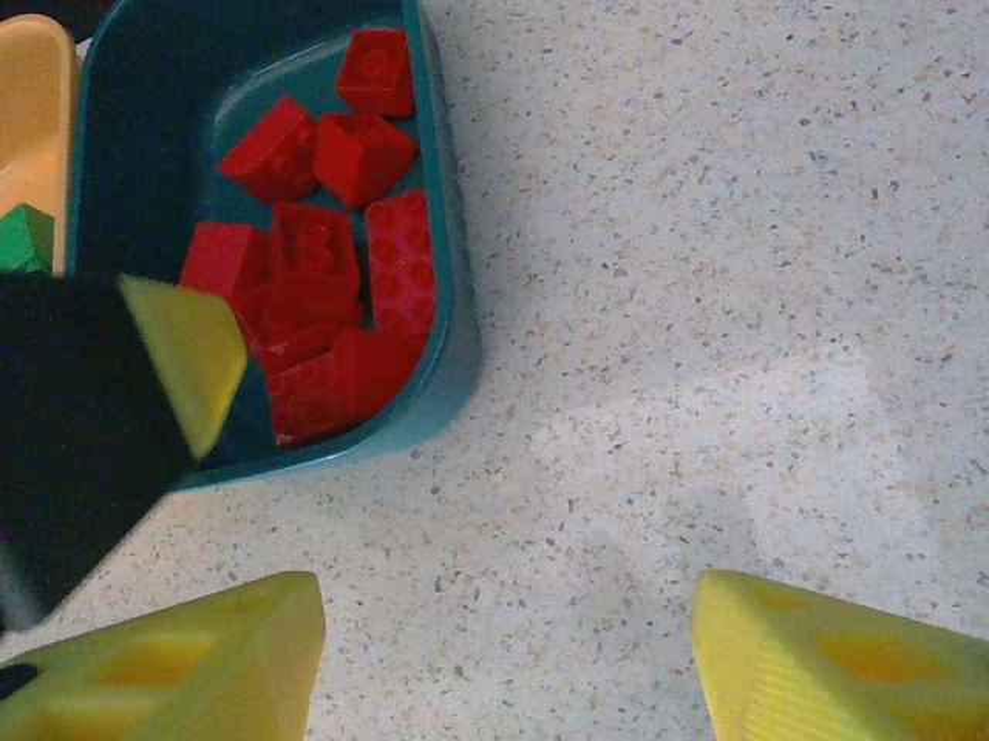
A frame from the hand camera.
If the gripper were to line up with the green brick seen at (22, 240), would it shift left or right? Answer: Confirmed: left.
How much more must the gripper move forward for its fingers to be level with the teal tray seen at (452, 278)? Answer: Roughly 11.4 centimetres ahead of the tips.
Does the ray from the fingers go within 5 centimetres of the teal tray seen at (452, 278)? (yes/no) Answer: Yes.
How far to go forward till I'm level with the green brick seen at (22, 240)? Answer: Roughly 23.8 centimetres ahead of the tips.
